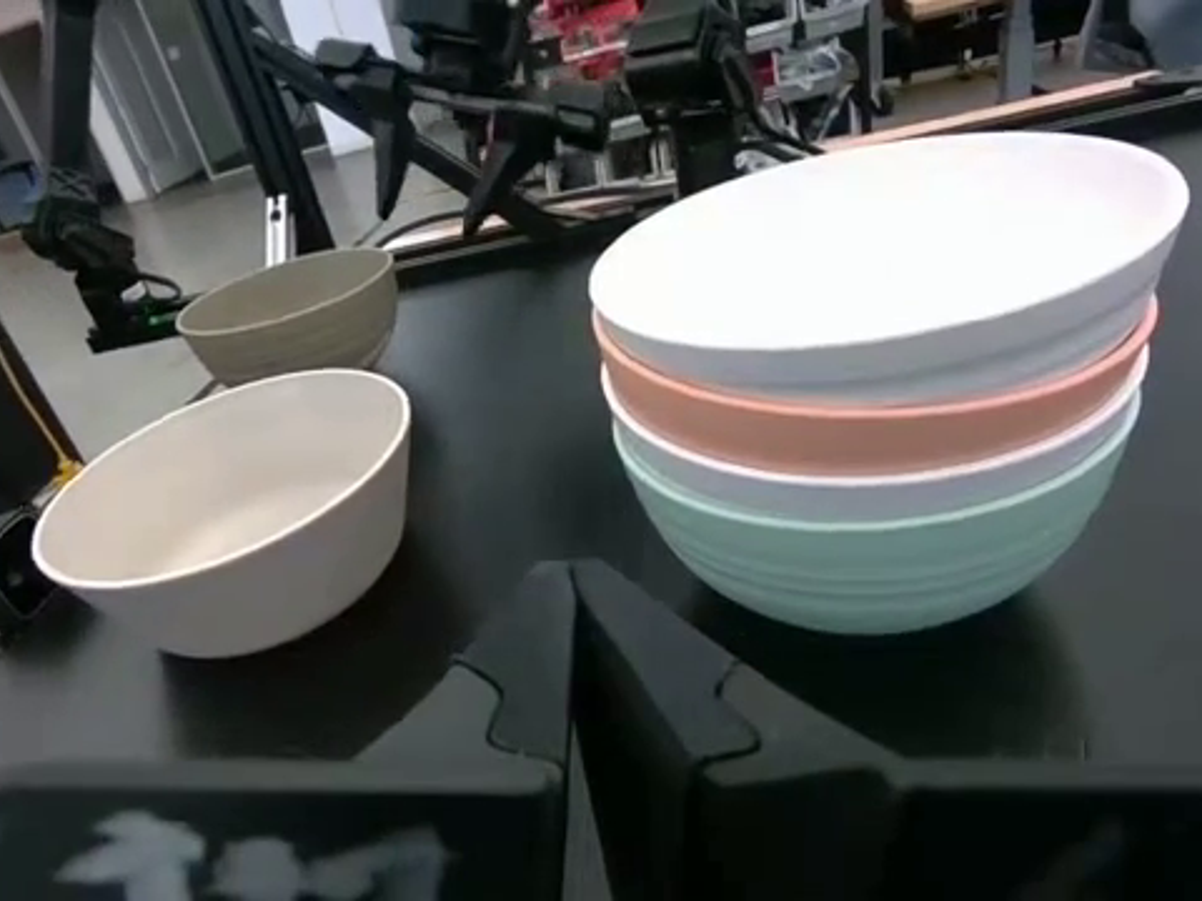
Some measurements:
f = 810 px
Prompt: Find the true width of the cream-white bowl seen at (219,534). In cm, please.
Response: about 13.4 cm

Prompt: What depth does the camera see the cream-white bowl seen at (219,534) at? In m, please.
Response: about 0.415 m

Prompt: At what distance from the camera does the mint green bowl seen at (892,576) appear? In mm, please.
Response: about 205 mm

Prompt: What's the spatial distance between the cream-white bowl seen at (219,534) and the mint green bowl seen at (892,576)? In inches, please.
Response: about 12.6 in

